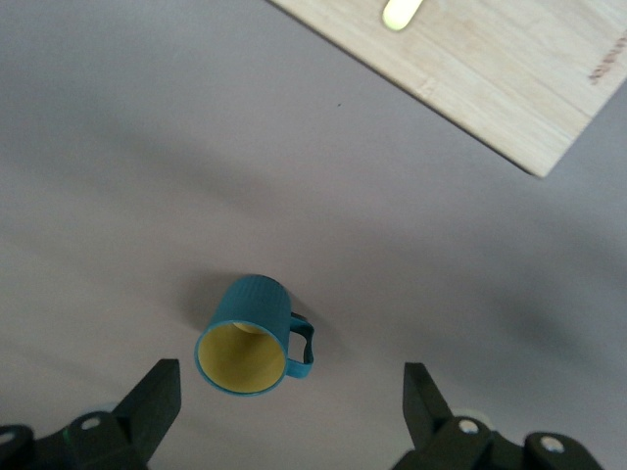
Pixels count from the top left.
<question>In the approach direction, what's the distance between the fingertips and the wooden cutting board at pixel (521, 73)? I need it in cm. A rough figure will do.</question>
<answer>18 cm or so.</answer>
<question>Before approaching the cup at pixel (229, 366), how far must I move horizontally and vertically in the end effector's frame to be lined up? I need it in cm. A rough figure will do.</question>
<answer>The sideways and vertical offset from the gripper's axis to the cup at pixel (229, 366) is 7 cm to the left and 8 cm down.</answer>
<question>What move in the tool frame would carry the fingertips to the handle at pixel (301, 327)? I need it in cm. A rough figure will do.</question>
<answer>Using the gripper's own axes, the move from the fingertips to the handle at pixel (301, 327) is 1 cm to the left, 6 cm down and 26 cm forward.</answer>
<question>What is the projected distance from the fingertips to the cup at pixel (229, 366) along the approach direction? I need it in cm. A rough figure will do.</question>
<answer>Estimated 20 cm.</answer>
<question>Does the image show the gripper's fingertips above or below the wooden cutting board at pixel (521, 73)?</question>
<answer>In the image, the gripper's fingertips are below the wooden cutting board at pixel (521, 73).</answer>
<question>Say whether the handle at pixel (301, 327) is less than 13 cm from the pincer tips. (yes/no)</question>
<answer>No</answer>
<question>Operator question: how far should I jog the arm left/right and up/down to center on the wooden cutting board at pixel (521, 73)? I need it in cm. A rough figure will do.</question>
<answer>The offset is 19 cm to the right and 19 cm up.</answer>
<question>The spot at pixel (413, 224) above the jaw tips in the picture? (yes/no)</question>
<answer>Yes.</answer>
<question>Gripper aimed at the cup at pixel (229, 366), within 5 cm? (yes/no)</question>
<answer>No</answer>
